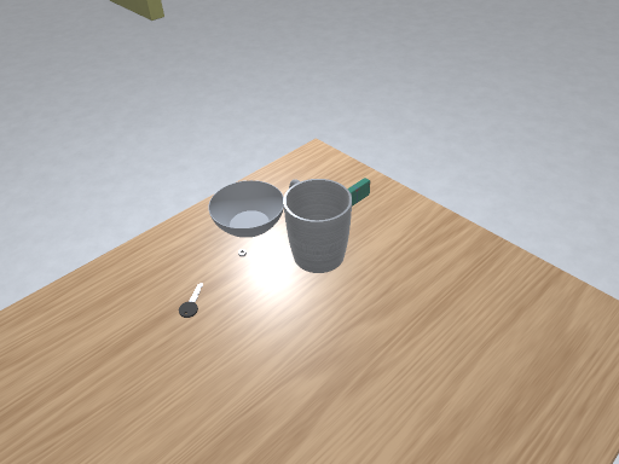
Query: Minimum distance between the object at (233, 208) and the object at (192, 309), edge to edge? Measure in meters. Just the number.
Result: 0.077
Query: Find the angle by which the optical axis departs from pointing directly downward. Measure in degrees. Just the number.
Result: 47
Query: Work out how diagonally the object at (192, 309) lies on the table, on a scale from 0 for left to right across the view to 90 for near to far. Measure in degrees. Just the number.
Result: 68
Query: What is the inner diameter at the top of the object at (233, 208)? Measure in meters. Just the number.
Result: 0.102
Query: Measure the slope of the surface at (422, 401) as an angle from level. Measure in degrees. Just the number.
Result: 0
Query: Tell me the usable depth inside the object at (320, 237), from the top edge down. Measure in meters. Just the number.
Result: 0.090
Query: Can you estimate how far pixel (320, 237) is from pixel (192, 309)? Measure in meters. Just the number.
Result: 0.177
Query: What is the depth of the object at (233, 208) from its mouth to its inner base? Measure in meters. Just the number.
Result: 0.038
